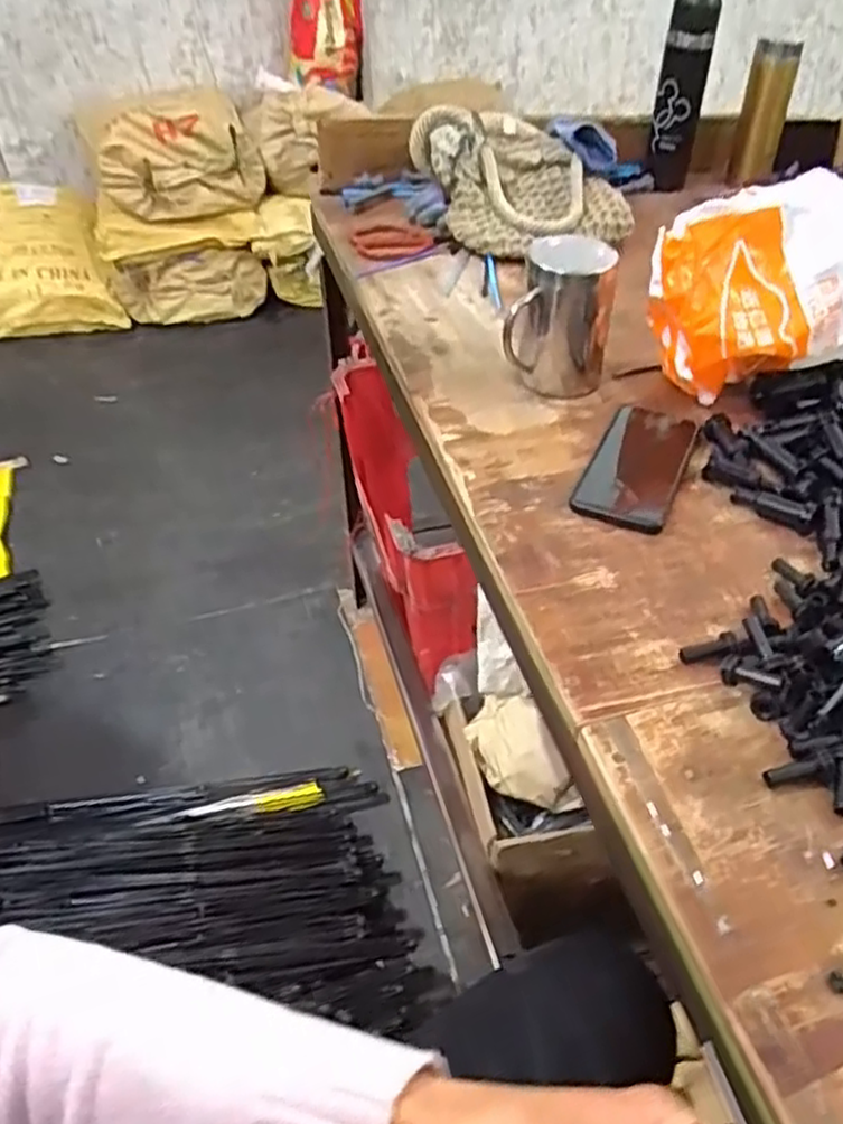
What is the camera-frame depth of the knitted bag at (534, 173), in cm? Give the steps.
Edges: (418, 171), (626, 199)
Actual span parallel to the image plane ≈ 25.7 cm
Span in pixels = sqrt((626 - 418)^2 + (199 - 171)^2) = 210 px
Focal length ≈ 800 px
Depth = focal length * actual span / span in pixels = 800 * 25.7 / 210 = 97.9 cm
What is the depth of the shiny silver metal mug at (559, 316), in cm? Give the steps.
Edges: (572, 234), (545, 397)
Actual span parallel to the image plane ≈ 14.8 cm
Span in pixels = sqrt((572 - 545)^2 + (397 - 234)^2) = 165 px
Depth = focal length * actual span / span in pixels = 800 * 14.8 / 165 = 71.8 cm
